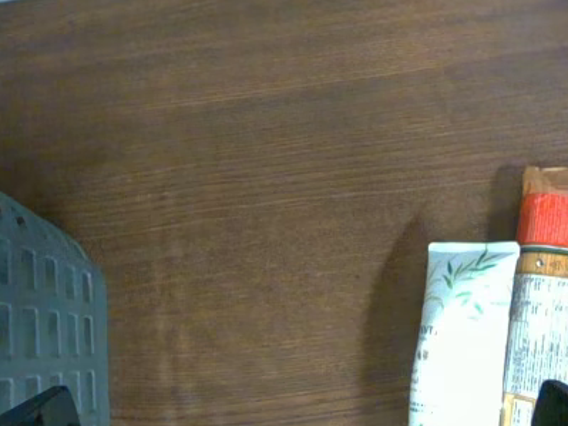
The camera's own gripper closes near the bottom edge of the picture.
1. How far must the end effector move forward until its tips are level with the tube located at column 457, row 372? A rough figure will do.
6 inches
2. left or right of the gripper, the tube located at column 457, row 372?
right
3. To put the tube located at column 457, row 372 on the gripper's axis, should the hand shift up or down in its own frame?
down
